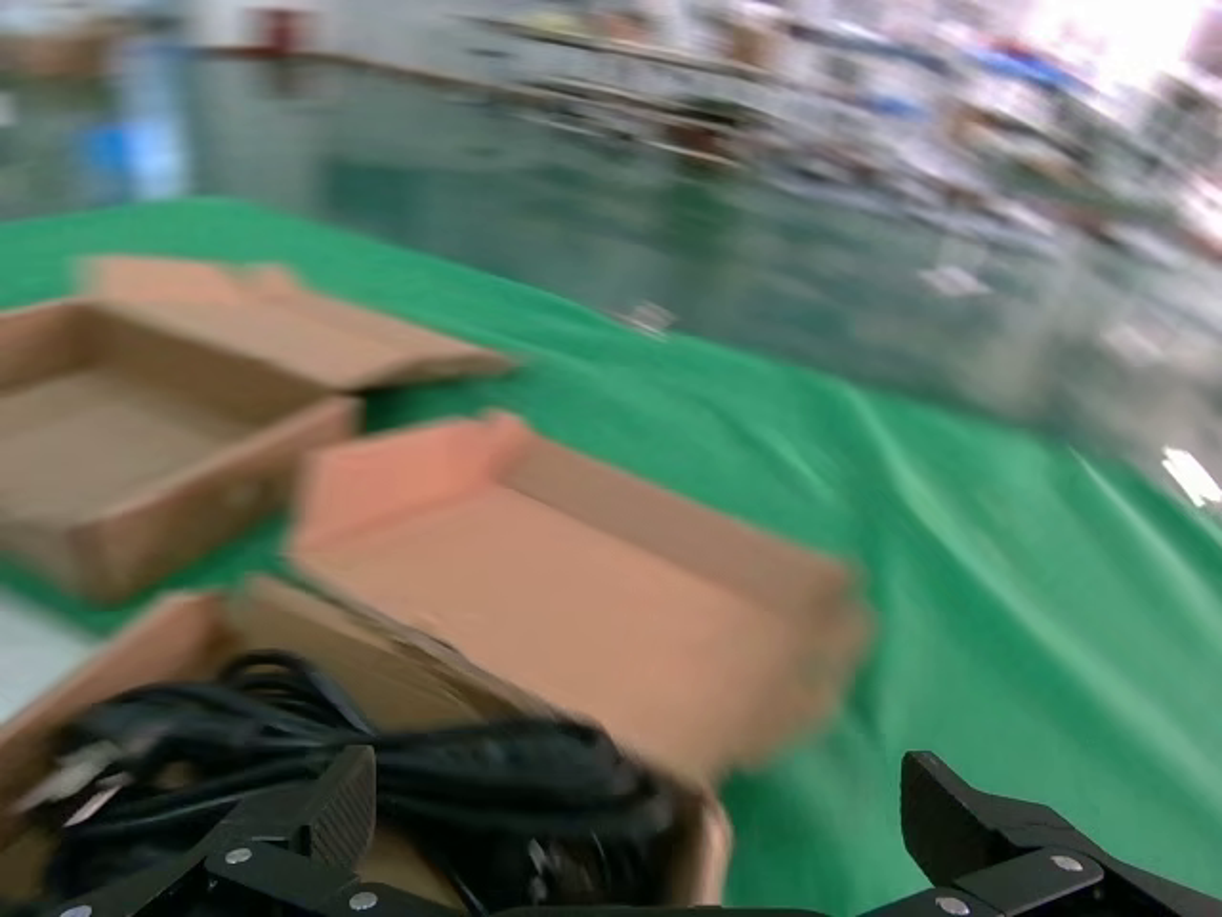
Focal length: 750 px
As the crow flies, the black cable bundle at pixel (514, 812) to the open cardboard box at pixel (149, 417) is 416 millimeters.
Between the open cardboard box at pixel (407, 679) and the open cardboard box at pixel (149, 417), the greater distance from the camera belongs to the open cardboard box at pixel (149, 417).
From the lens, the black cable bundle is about 249 millimeters away.
